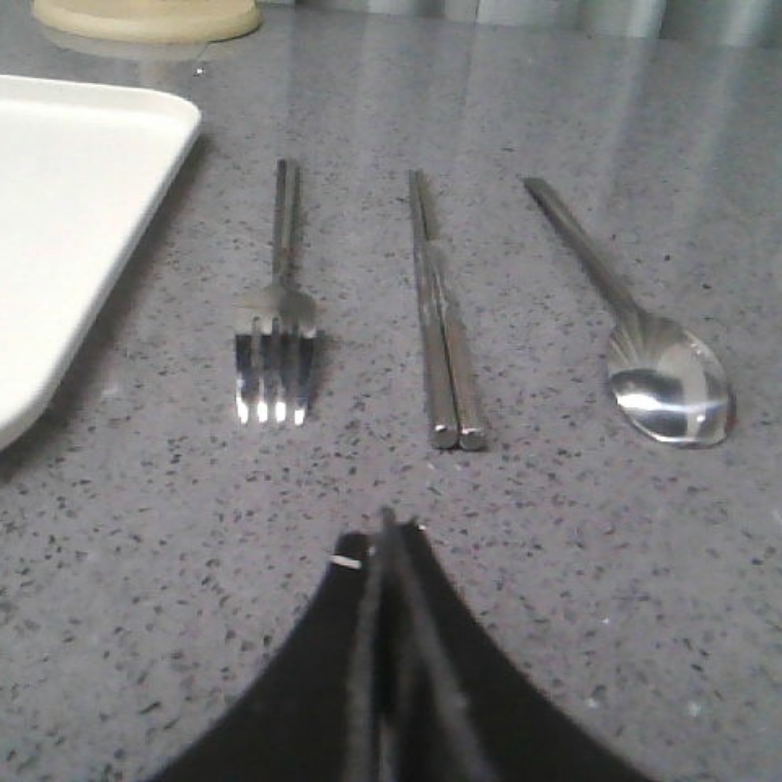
From the camera's view, which side of the spoon at (x=670, y=383), right or left, is farther from the gripper?
right
The tray at (x=7, y=191) would end up on which side, left or right, if the picture were turned through 180°?
right
If a spotlight sweeping sideways lit the silver fork at (x=274, y=318) first and then the spoon at (x=670, y=383), which way was it moving, left or right?
right
